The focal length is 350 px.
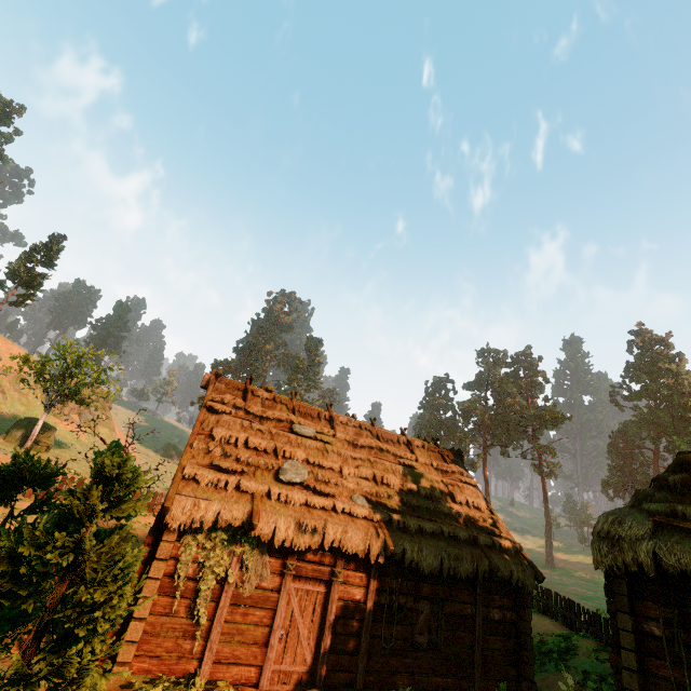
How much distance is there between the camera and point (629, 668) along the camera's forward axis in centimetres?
807

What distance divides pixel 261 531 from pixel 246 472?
1.87 meters

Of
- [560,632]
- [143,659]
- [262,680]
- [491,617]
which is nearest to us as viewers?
[143,659]

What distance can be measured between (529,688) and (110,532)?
13.4 m

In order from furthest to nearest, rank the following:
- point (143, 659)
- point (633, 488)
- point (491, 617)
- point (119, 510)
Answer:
1. point (633, 488)
2. point (491, 617)
3. point (143, 659)
4. point (119, 510)

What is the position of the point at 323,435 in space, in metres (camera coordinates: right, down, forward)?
(-0.85, 3.46, 13.27)

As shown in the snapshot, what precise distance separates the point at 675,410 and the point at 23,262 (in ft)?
328

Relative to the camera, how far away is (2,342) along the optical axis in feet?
138

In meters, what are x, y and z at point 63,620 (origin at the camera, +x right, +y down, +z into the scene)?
(-2.99, 2.91, 3.66)

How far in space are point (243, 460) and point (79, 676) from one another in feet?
24.2

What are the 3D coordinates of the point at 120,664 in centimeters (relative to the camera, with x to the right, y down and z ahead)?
(-460, 651, 705)

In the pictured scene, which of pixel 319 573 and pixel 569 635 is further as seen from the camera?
pixel 569 635

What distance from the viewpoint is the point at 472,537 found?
11977mm

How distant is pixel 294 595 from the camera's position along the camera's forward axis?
9125 millimetres

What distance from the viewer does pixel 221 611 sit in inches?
324

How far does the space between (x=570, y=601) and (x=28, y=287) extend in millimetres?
65758

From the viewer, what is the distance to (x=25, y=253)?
156 feet

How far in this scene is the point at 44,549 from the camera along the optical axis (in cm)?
344

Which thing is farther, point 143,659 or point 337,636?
point 337,636

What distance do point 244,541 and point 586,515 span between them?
3520 inches

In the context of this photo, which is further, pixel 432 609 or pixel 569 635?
pixel 569 635

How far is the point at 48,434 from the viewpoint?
103 ft

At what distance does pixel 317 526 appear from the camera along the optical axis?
9.37 m
